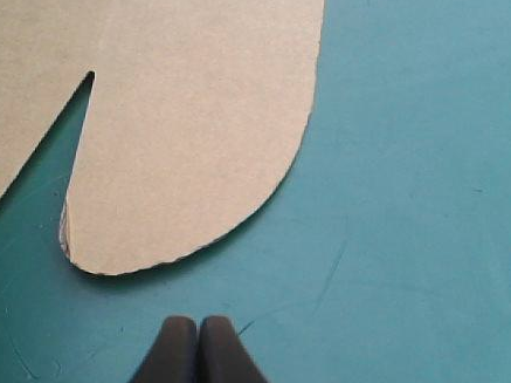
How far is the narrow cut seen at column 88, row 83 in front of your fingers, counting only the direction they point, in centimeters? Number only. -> 15.8
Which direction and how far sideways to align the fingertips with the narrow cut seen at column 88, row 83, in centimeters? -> 4.7 to the left
